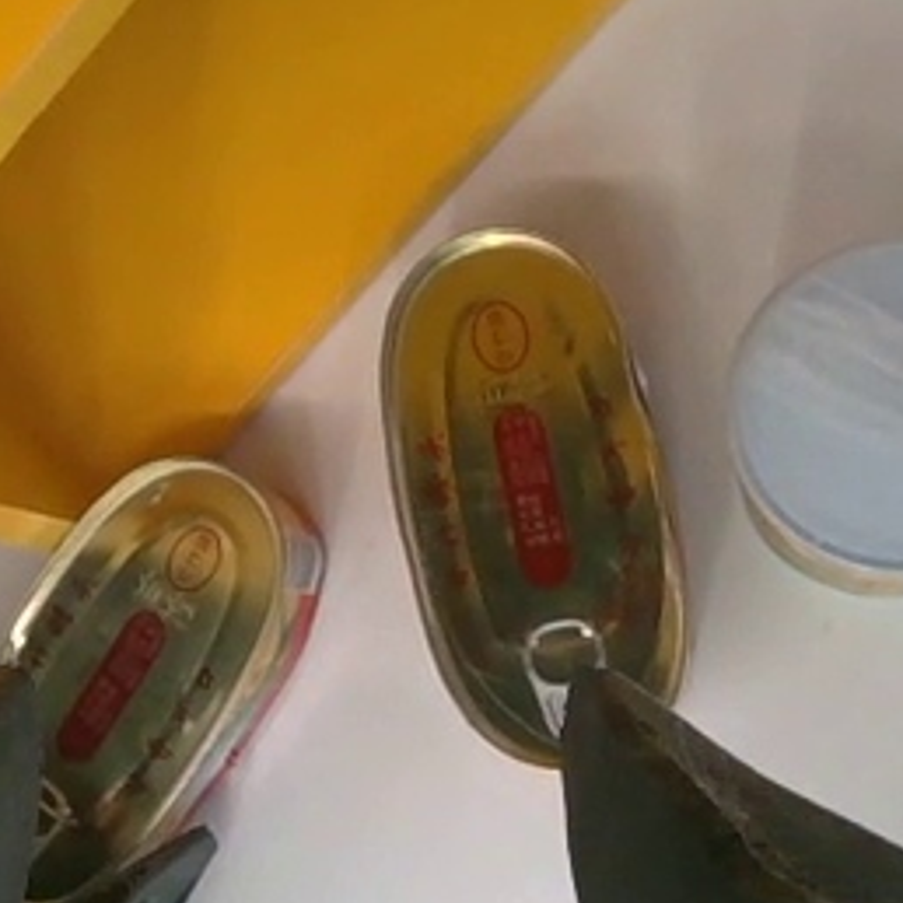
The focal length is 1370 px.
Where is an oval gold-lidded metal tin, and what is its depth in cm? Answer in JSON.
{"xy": [523, 442], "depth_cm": 36.9}
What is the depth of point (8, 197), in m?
0.463
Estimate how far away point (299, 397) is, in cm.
43.4
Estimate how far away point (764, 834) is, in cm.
9.6
